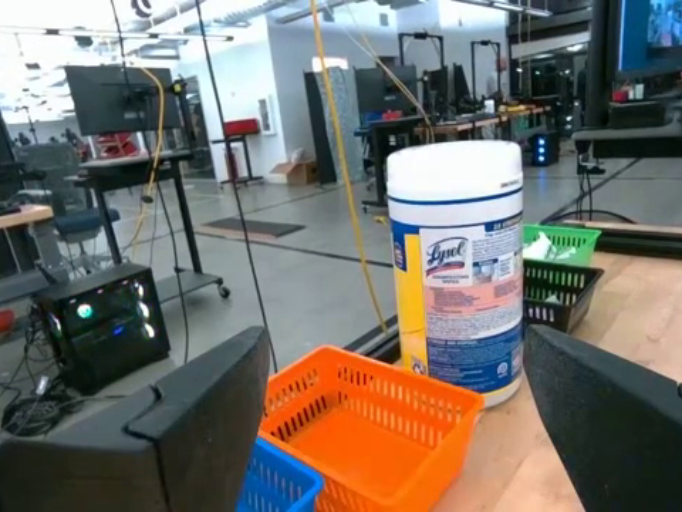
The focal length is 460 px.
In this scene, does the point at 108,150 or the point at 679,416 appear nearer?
the point at 679,416

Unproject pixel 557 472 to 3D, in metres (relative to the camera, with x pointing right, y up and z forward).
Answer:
(0.150, -0.150, 0.311)

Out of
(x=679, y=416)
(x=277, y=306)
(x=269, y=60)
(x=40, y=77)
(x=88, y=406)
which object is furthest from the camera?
(x=269, y=60)

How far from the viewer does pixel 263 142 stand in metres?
5.93

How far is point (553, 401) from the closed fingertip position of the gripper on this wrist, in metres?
0.04

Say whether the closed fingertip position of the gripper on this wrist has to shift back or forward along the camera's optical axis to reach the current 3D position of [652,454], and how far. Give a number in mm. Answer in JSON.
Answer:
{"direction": "back", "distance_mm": 44}

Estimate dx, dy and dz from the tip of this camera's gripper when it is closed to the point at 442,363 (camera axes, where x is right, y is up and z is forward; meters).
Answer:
(0.069, -0.066, 0.259)

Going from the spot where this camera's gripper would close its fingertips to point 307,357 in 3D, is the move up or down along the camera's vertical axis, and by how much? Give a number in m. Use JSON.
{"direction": "down", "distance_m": 0.064}

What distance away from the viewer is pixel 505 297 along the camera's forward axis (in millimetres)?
349

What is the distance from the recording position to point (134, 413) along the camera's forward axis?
6.6cm

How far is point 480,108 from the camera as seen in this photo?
459.1 centimetres

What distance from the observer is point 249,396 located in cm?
9.0

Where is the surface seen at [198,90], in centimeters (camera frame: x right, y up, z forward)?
(-169.8, 197.1, 551.6)

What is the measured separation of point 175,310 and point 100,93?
1.19m

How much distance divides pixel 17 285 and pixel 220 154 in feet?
13.13

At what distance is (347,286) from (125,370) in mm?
1224

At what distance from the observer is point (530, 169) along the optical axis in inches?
193.57

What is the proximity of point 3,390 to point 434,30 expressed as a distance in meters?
5.28

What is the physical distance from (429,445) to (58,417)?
1.90m

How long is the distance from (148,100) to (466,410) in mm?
2446

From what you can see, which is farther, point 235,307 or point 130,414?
point 235,307

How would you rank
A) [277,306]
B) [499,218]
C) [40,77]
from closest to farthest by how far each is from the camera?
[499,218] → [277,306] → [40,77]

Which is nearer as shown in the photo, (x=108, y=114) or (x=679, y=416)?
(x=679, y=416)

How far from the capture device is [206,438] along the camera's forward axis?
0.07 metres

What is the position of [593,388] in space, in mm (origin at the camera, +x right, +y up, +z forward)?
(44, -23, 78)

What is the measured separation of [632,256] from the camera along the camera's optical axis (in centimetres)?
69.9

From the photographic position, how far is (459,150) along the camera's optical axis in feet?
1.07
